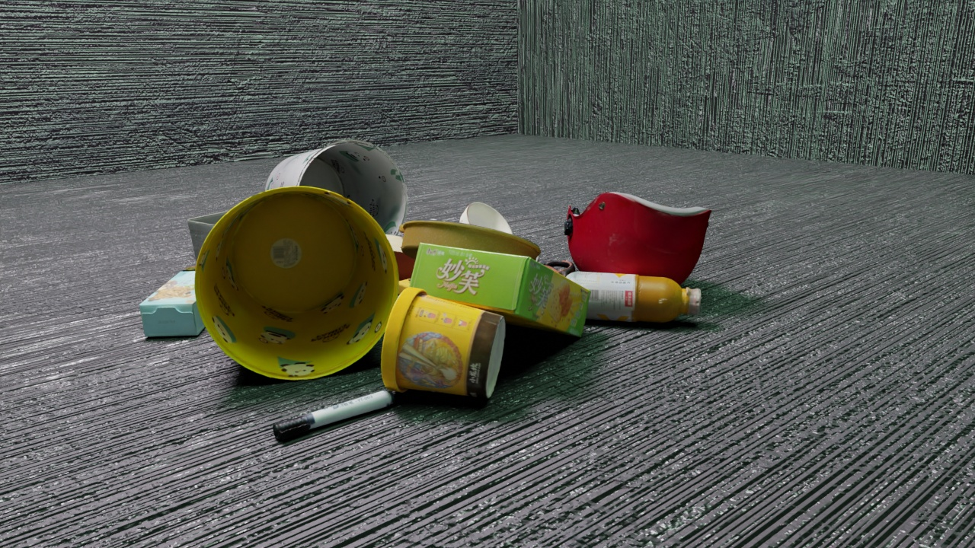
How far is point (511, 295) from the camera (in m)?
0.861
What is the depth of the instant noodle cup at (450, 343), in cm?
78.0
